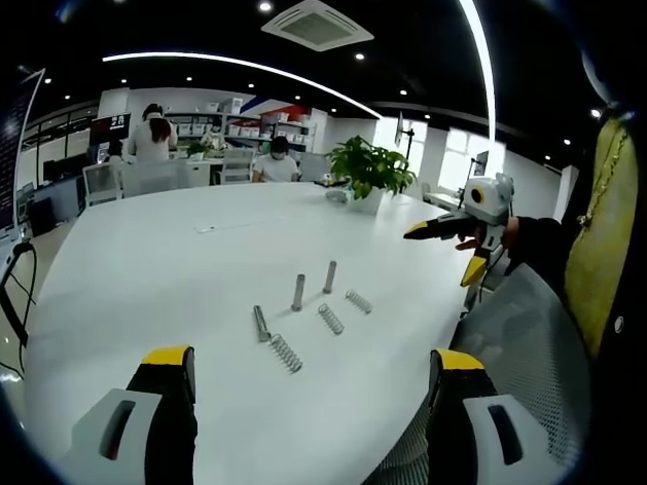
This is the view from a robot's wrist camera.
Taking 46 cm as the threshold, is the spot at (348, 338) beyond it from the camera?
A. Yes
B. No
B.
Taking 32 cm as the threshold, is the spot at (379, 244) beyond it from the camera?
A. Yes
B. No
A.
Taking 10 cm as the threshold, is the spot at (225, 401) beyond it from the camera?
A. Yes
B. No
A.
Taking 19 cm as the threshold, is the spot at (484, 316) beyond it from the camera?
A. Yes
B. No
A.
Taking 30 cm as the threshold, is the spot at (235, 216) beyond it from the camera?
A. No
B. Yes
B.
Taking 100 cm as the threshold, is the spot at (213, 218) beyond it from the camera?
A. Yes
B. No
B.
